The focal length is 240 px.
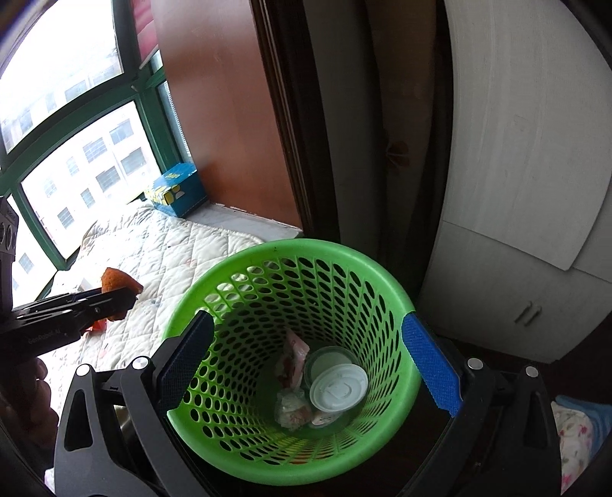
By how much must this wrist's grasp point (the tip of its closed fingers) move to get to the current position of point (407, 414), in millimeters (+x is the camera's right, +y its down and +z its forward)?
(77, 94, 8)

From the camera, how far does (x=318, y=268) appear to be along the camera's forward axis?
305 mm

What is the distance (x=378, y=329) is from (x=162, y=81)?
97.1cm

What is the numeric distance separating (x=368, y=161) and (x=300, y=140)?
28.4cm

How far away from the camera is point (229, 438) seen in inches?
6.86

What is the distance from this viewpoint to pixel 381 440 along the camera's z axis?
125 millimetres

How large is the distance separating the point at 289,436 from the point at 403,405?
0.842ft

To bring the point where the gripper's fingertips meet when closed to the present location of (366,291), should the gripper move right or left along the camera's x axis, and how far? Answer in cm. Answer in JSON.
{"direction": "right", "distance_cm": 6.7}

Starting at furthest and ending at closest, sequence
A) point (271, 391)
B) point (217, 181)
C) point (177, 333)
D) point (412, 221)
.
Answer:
point (412, 221)
point (217, 181)
point (271, 391)
point (177, 333)

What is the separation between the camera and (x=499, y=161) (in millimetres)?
300

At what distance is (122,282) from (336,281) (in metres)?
0.25

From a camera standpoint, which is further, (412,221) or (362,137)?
(412,221)

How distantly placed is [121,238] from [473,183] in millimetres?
915

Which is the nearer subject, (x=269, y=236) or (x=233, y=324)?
(x=233, y=324)

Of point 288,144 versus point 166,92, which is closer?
point 288,144

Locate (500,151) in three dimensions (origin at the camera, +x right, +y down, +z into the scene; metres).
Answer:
(0.340, -0.169, 0.288)

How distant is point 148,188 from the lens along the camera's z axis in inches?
22.75

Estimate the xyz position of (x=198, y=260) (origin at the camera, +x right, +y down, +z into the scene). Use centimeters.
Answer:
(-19.8, 2.5, 39.5)

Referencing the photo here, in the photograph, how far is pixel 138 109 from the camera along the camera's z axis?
620 mm

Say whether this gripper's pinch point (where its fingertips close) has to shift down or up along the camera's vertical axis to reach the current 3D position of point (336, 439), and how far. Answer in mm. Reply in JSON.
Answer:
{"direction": "down", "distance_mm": 195}

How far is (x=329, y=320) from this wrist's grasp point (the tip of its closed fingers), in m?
0.26

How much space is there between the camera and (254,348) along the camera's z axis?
14.49 inches

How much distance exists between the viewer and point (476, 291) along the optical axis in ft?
1.70

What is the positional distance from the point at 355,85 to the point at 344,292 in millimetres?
400

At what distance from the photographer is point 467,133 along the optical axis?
1.031ft

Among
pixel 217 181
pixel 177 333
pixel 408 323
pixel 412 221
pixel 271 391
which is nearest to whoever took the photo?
pixel 408 323

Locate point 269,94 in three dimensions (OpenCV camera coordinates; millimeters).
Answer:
(-50, -198, 256)
